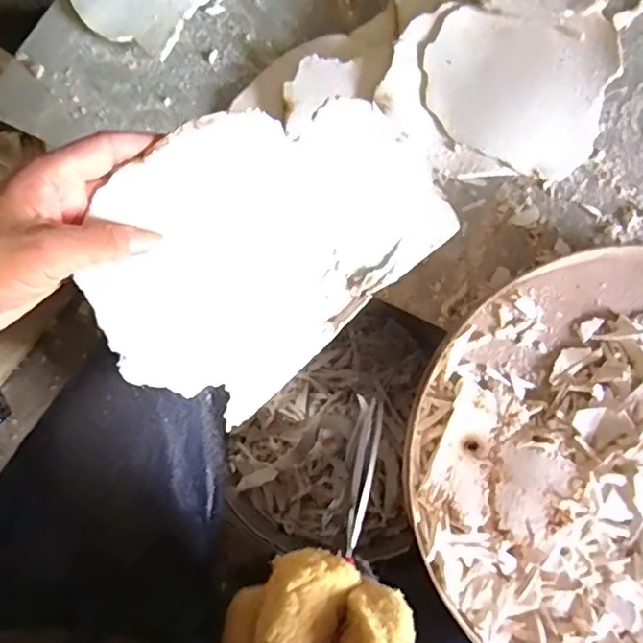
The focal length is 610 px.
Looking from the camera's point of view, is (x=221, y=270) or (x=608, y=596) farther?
(x=608, y=596)

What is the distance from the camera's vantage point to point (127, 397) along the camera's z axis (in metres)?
0.44

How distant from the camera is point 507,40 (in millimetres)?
448

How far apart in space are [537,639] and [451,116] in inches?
14.53

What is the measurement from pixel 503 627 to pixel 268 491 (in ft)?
1.05

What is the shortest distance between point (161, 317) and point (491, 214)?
0.27m

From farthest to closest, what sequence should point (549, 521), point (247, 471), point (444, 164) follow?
point (247, 471) → point (444, 164) → point (549, 521)

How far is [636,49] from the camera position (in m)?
0.50

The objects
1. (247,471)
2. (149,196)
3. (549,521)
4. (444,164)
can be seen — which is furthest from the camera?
(247,471)

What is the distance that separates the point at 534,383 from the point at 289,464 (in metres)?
0.33

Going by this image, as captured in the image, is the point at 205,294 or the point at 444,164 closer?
the point at 205,294

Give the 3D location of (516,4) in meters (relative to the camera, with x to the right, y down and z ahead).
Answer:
(0.146, -0.237, 0.448)

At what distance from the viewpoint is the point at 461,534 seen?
410 mm

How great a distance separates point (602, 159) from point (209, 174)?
322 mm

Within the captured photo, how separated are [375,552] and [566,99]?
0.48 m

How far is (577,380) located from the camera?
0.43m

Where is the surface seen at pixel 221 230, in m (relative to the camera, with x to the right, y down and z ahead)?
(-0.056, -0.050, 0.335)

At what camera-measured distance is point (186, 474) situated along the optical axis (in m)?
0.46

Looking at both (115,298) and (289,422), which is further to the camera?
(289,422)

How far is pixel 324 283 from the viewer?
340 millimetres

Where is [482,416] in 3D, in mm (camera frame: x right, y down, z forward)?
(112, 66, 422)

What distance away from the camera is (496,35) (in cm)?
44.9

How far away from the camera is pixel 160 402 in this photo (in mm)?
452
